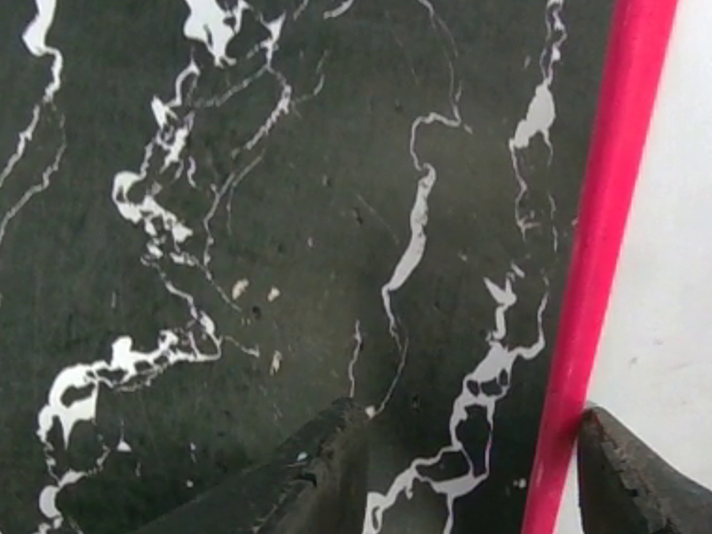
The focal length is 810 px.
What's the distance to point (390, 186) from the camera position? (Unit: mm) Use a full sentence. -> The distance between the lens and point (390, 186) is 299 mm.
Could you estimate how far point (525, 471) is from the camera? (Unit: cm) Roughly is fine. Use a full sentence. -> Point (525, 471) has a depth from the camera of 29 cm.
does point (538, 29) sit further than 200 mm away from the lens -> yep
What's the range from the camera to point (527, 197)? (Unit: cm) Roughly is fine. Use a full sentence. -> Point (527, 197) lies at roughly 30 cm from the camera.
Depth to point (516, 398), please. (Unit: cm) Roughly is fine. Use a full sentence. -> The estimated depth of point (516, 398) from the camera is 29 cm.
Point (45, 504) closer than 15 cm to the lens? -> nope
